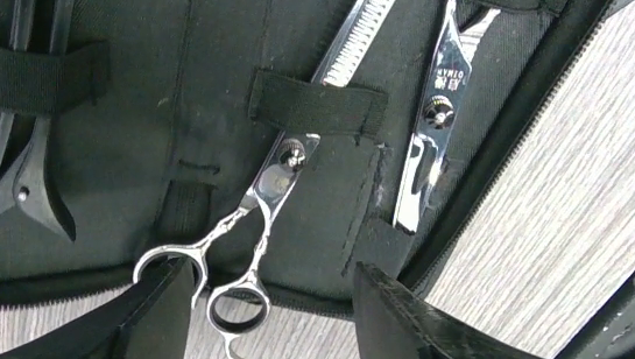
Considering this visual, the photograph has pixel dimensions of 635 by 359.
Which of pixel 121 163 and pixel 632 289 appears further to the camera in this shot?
pixel 632 289

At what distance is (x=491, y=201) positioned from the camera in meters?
0.188

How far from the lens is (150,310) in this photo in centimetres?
9.6

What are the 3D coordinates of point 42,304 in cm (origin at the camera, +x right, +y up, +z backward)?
(-8.8, -4.0, -15.2)

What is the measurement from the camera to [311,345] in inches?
8.59

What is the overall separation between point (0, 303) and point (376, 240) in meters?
0.125

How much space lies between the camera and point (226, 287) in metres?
0.180

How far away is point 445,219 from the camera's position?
0.179 m

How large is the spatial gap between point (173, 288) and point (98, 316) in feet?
0.085

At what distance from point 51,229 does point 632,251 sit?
210 millimetres

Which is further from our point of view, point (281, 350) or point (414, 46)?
point (281, 350)

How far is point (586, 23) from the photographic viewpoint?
0.146 metres

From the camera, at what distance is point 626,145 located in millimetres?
181

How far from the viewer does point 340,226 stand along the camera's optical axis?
180 millimetres

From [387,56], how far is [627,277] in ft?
0.471

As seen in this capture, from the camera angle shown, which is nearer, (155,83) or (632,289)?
(155,83)

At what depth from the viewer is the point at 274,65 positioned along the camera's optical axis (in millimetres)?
151

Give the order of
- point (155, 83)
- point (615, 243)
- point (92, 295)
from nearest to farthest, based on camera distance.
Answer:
point (155, 83), point (92, 295), point (615, 243)

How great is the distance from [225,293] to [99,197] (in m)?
0.061

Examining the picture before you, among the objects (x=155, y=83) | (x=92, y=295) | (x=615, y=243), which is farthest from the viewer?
(x=615, y=243)

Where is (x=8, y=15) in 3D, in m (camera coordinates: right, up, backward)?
(-0.072, 0.038, -0.112)

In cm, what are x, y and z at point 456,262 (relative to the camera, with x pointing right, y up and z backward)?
(5.4, -3.3, -20.1)

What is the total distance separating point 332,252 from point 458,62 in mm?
78
